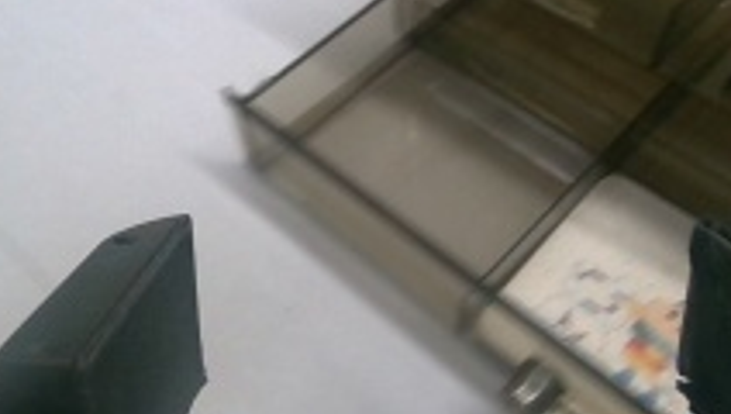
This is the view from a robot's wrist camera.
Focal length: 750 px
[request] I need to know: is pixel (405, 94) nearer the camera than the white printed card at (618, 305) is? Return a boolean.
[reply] false
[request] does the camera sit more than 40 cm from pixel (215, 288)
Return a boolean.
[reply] false
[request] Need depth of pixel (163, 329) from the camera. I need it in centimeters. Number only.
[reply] 8
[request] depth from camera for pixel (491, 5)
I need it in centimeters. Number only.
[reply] 23
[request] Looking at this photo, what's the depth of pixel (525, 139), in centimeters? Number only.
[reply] 21
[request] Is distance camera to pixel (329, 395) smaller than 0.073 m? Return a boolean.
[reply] false
